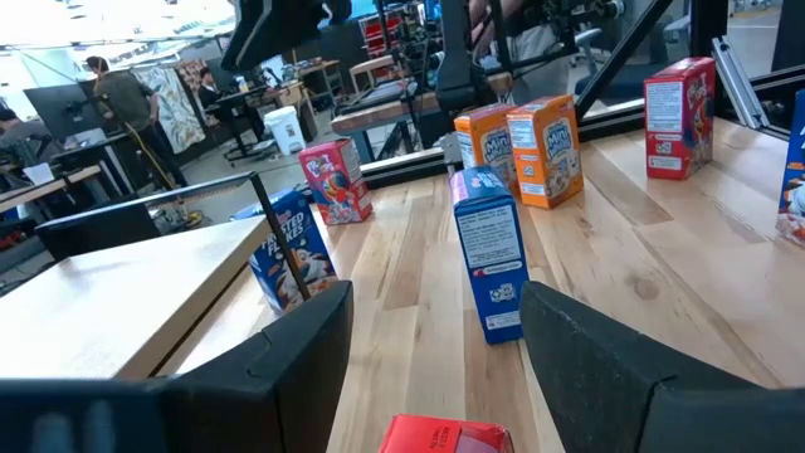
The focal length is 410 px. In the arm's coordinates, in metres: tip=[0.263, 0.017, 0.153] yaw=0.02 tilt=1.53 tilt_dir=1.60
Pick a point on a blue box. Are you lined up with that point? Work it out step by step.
Blue box: at (484, 209)
Going straight down, the gripper lands at: (476, 412)
Offset right in the picture ~ 0.032 m
Offset up in the picture ~ 0.165 m
Picture right, in the arm's axes = (cos(yaw), sin(yaw)) = (cos(0.02), sin(0.02)) = (1.000, 0.020)
Picture up, in the arm's axes = (-sin(yaw), cos(yaw)) = (-0.020, 1.000)
Move = offset right * picture right + offset up * picture up = 0.032 * (1.000, 0.020) + 0.165 * (-0.020, 1.000) = (0.029, 0.166) m
New position = tip + move = (0.263, 0.017) + (0.029, 0.166) = (0.292, 0.183) m
Distance to move = sqrt(0.029**2 + 0.166**2) = 0.169 m
Lined up (within 0.02 m)? 0.169 >= 0.02, so no
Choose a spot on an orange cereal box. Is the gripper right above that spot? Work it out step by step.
Orange cereal box: at (544, 130)
Going straight down, the gripper lands at: (476, 412)
Offset right in the picture ~ 0.140 m
Offset up in the picture ~ 0.385 m
Picture right, in the arm's axes = (cos(yaw), sin(yaw)) = (cos(0.02), sin(0.02)) = (1.000, 0.020)
Picture up, in the arm's axes = (-sin(yaw), cos(yaw)) = (-0.020, 1.000)
Move = offset right * picture right + offset up * picture up = 0.140 * (1.000, 0.020) + 0.385 * (-0.020, 1.000) = (0.132, 0.388) m
New position = tip + move = (0.263, 0.017) + (0.132, 0.388) = (0.395, 0.405) m
Distance to move = sqrt(0.132**2 + 0.388**2) = 0.410 m
Lined up (within 0.02 m)? 0.410 >= 0.02, so no
